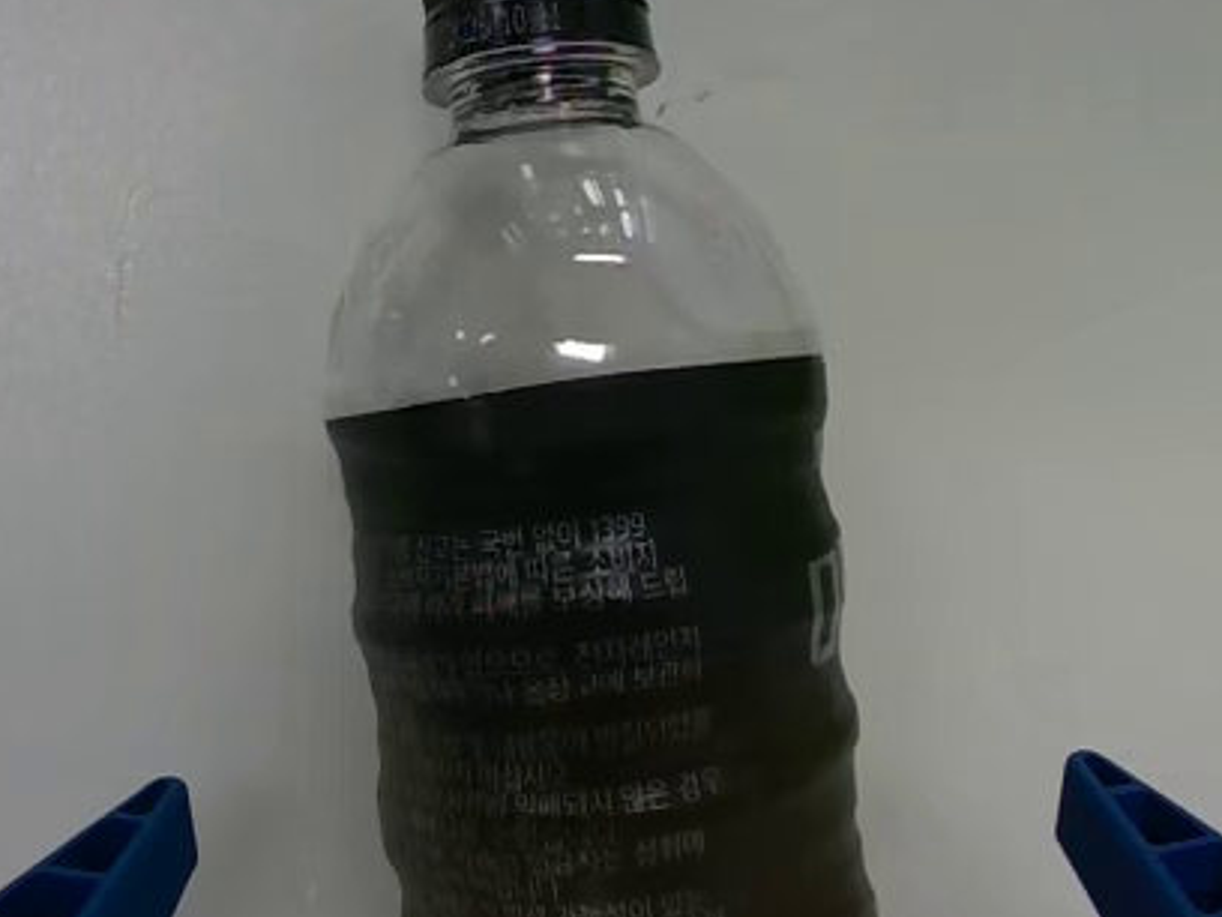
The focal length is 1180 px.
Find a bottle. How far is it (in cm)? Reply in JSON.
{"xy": [573, 430], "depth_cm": 13.5}
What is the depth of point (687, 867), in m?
0.14
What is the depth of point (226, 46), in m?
0.18
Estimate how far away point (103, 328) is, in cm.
17.2
